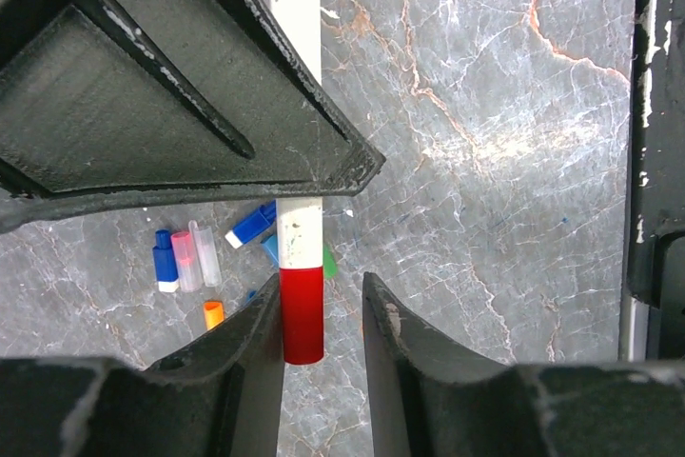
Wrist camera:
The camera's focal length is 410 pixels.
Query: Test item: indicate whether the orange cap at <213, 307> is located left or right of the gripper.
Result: left
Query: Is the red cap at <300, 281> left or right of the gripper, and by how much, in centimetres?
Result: left by 0.7
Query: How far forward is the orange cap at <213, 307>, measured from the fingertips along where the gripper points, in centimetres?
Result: 5.8
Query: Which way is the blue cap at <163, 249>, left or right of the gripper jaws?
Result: left
